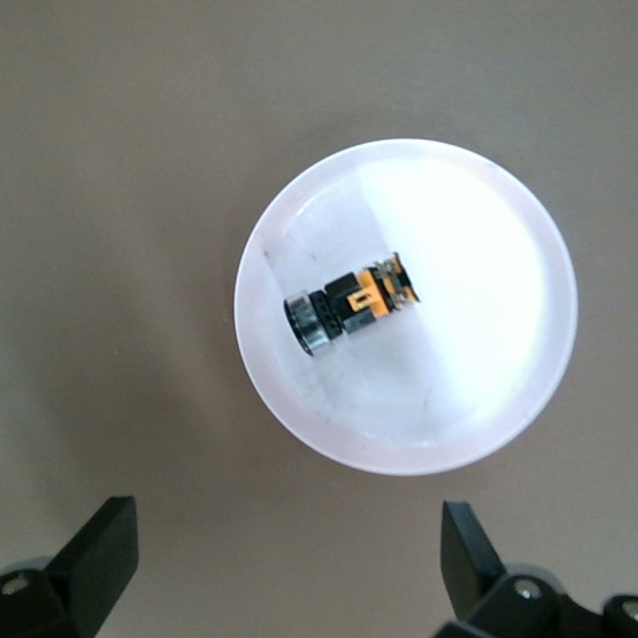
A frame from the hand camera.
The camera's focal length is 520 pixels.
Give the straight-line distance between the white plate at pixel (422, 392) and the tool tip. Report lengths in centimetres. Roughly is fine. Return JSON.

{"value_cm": 16}

